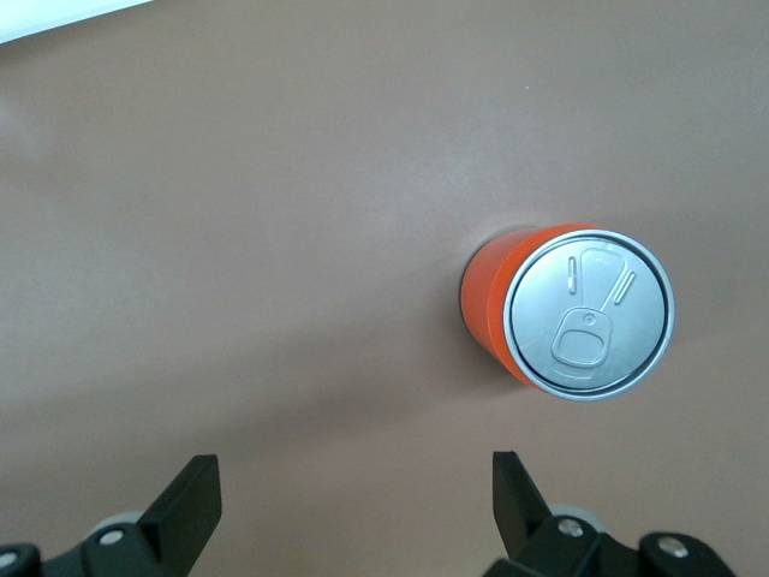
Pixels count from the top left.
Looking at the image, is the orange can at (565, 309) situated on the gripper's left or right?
right
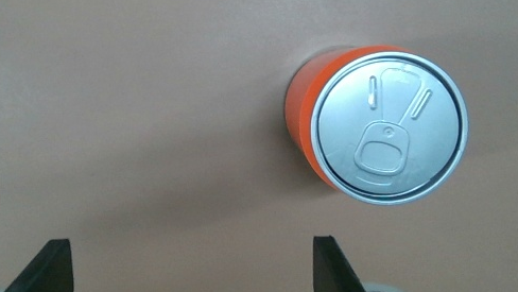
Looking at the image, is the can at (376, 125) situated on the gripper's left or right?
right
